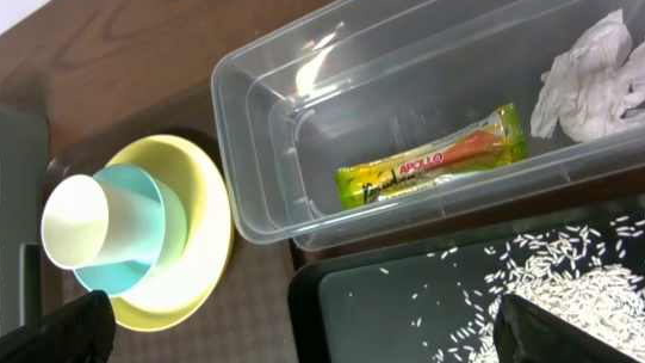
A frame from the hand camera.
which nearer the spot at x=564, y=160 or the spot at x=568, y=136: The spot at x=564, y=160.
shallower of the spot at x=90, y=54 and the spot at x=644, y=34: The spot at x=644, y=34.
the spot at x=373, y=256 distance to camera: 304 mm.
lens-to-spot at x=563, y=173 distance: 270 mm.
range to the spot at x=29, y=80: 502 mm.
